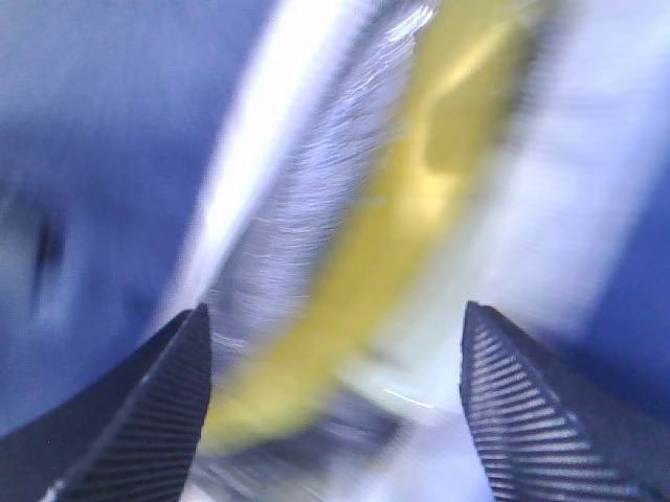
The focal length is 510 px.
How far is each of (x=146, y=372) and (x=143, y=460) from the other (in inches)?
0.54

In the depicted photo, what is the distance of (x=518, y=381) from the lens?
9.2 cm

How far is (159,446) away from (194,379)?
1.9cm

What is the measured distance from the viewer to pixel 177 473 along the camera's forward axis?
9.8cm

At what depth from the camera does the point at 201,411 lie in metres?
0.112

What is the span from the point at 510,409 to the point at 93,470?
71 millimetres

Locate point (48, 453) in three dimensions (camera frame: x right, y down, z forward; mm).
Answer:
(-37, 28, 66)

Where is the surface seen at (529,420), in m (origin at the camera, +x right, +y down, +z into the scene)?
(0.033, 0.032, 0.089)

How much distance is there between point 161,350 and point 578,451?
2.79 inches

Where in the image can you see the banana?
(408, 241)

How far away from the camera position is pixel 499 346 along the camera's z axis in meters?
0.100

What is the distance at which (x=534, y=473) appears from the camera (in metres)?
0.086

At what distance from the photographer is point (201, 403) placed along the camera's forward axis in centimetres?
11.2

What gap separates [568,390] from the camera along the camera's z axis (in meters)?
0.083

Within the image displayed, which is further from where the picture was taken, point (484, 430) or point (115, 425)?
point (484, 430)

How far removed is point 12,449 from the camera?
0.228 ft

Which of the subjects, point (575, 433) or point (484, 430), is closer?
point (575, 433)
